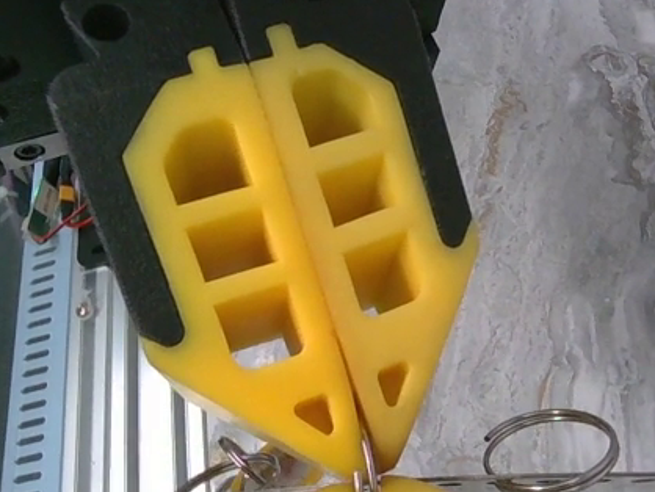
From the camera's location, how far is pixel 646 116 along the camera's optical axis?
349 mm

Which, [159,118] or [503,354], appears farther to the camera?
[503,354]

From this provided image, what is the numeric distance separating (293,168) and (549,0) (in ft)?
1.280

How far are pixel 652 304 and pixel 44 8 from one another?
299 millimetres

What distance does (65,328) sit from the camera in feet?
1.303

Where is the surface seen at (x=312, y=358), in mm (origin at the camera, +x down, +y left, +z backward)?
(16, 2, -84)

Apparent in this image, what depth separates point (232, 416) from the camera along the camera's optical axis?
8.4 cm

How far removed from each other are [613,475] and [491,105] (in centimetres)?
22.7

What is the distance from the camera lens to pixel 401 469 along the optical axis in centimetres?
29.8

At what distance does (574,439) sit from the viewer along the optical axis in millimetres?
281

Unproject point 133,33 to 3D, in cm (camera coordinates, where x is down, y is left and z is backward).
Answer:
(-2.8, 2.5, -8.4)

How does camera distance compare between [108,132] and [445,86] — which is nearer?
[108,132]

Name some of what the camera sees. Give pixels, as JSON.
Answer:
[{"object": "keyring", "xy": [558, 489]}]

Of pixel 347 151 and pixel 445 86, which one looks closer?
pixel 347 151

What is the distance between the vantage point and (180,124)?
8.2 cm

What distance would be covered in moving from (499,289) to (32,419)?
0.941 ft

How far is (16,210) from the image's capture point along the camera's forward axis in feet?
1.502

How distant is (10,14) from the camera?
9.0 centimetres
